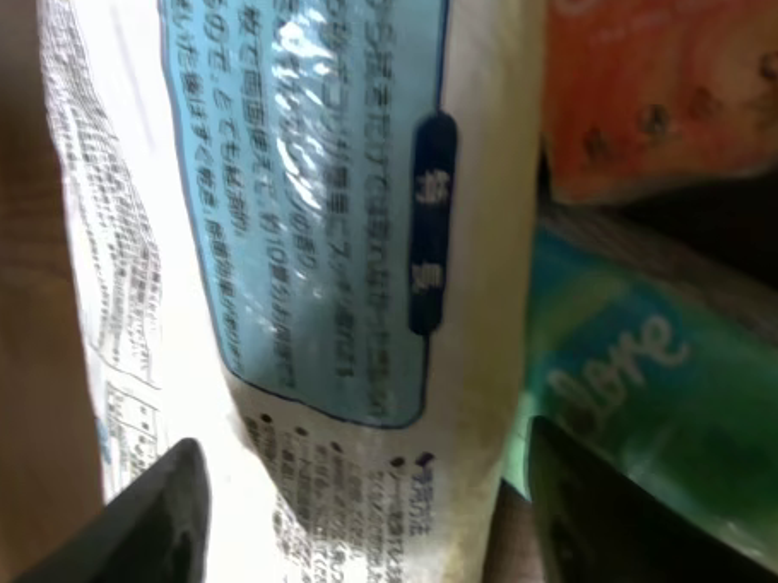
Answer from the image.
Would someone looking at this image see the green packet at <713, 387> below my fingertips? no
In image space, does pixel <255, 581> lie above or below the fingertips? below
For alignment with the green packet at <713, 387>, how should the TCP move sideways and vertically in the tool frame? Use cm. right 5.1, then up 2.5
